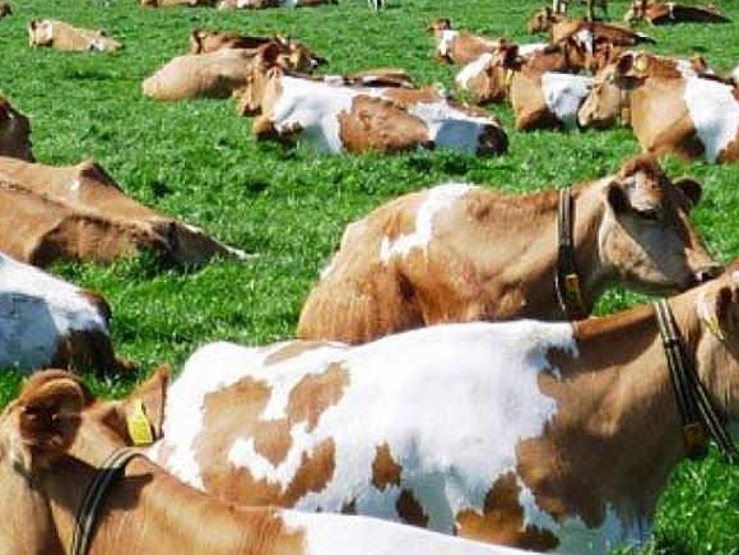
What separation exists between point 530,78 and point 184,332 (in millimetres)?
13246

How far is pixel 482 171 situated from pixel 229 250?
4803 mm

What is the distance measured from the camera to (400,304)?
896 cm

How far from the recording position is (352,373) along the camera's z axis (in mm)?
6818

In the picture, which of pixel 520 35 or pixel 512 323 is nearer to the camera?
pixel 512 323

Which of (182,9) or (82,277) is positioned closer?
(82,277)

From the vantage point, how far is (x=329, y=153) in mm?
19062

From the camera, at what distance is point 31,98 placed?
2527cm

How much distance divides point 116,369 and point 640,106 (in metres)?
10.7

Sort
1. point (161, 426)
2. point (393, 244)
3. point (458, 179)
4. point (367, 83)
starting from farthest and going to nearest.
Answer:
point (367, 83), point (458, 179), point (393, 244), point (161, 426)

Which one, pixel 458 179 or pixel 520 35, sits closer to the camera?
pixel 458 179

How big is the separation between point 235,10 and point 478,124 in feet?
93.8

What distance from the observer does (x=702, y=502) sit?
329 inches

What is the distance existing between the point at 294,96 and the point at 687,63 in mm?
9440

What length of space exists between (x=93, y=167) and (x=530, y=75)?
11.2 m

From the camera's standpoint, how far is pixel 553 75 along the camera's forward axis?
2330 cm

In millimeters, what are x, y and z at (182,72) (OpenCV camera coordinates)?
(-3070, -3370, 27186)

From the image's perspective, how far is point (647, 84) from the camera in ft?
65.2

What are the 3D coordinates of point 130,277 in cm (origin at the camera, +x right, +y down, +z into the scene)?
(-188, 0, 1292)

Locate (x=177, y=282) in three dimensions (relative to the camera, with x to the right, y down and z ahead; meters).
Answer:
(-1.50, 0.04, 12.87)

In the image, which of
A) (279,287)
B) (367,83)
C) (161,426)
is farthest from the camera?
(367,83)

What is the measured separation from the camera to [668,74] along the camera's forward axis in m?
21.3

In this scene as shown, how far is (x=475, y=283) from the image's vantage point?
28.2 feet
